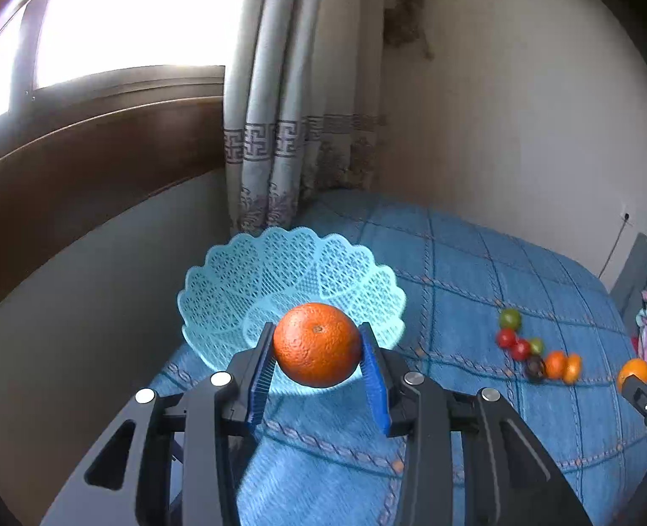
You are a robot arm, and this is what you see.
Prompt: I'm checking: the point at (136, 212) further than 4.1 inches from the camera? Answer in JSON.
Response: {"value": true}

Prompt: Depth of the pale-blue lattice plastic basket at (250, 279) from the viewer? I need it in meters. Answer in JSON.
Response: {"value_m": 0.301}

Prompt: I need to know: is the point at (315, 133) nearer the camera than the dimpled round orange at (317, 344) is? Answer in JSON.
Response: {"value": false}

